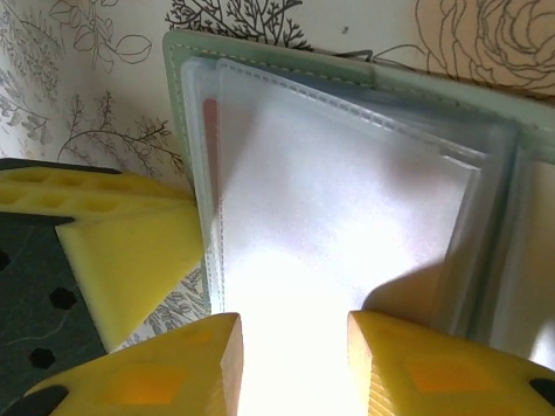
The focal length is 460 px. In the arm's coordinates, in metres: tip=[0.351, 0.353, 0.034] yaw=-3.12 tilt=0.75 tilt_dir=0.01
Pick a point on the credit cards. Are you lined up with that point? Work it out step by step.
Credit cards: at (209, 127)
Going straight down, the gripper lands at: (327, 308)
Gap right in the image ≈ -0.032 m
Gap up in the image ≈ 0.035 m
Image right, in the arm's axes = (cos(yaw), sin(yaw)) = (cos(-3.12), sin(-3.12)) = (-1.000, -0.022)
Image up, in the arm's axes = (-sin(yaw), cos(yaw)) = (0.022, -1.000)
Move = gap right × image right + gap up × image up = -0.032 × (-1.000, -0.022) + 0.035 × (0.022, -1.000) = (0.033, -0.034) m
New position = tip + move = (0.351, 0.353) + (0.033, -0.034) = (0.384, 0.319) m
Distance to move = √(0.033² + (-0.034)²) = 0.047 m
Lined up (within 0.02 m)? 0.047 ≥ 0.02, so no
